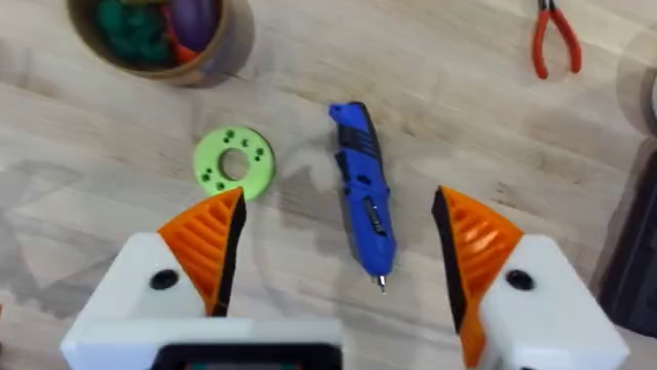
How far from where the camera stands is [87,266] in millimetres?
442

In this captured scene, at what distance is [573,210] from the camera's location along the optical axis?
0.489 meters

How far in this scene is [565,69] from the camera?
0.477m

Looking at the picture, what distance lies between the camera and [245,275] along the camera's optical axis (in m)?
0.458

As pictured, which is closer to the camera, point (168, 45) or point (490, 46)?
point (168, 45)

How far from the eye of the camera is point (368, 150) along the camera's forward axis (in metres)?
0.425

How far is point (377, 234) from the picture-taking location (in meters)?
0.421

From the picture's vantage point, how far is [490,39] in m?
0.466

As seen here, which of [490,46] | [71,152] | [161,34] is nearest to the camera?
[161,34]

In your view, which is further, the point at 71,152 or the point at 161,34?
the point at 71,152

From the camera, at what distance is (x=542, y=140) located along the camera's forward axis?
480mm

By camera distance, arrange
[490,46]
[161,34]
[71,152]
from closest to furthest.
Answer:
[161,34] → [71,152] → [490,46]

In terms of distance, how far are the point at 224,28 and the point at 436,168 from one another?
0.951 ft

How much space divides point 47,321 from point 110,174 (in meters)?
0.190

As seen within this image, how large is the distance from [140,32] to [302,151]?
206 mm

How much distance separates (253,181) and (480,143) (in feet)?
0.937

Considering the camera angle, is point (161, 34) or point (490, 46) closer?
point (161, 34)

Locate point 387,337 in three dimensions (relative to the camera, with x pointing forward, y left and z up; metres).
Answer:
(0.476, -0.069, -0.200)

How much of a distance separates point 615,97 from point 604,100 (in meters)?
0.016

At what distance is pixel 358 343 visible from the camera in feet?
1.554

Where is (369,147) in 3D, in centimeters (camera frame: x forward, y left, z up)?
(42.5, -4.1, 3.6)

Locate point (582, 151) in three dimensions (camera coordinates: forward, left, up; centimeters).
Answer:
(48.6, -32.3, 3.6)

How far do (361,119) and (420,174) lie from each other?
0.108 metres
